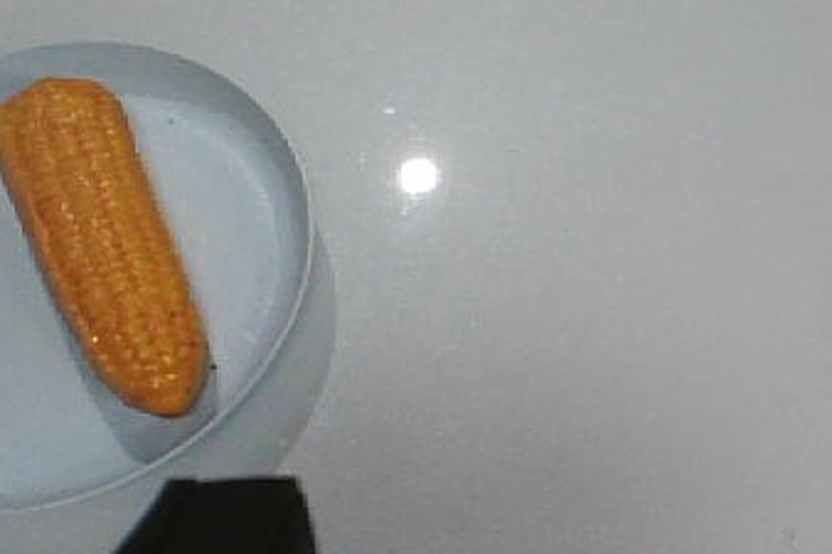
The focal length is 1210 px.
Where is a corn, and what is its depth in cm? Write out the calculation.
Position in the image: (70, 161)
Endpoints: (39, 81), (166, 415)
Apparent size = √((166 - 39)² + (415 - 81)²) = 357 px
Actual size ≈ 12.8 cm
Depth = focal length · actual size / apparent size = 1210 · 12.8 / 357 = 43.4 cm
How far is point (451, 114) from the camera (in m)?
0.479
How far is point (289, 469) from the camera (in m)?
0.412
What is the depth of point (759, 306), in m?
0.443
